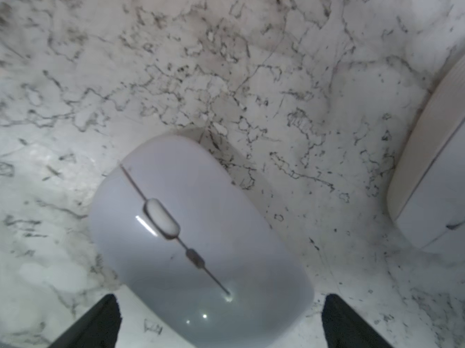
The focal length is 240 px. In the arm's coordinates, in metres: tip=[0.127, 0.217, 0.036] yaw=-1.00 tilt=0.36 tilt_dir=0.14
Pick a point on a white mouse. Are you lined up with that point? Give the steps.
White mouse: pixel (184, 238)
Going straight down, the gripper lands at: (225, 313)
Error right in the picture ≈ -0.016 m
Error up in the picture ≈ 0.031 m
Picture right, in the arm's axes = (cos(yaw), sin(yaw)) = (cos(-1.00), sin(-1.00)) = (0.540, -0.841)
Picture up, in the arm's axes = (-sin(yaw), cos(yaw)) = (0.841, 0.540)
Move = error right · picture right + error up · picture up = -0.016 · (0.540, -0.841) + 0.031 · (0.841, 0.540) = (0.017, 0.030) m
New position = tip + move = (0.127, 0.217) + (0.017, 0.030) = (0.144, 0.247) m
Length of the move = √(0.017² + 0.030²) = 0.034 m
Lined up (within 0.02 m)? 0.034 ≥ 0.02, so no
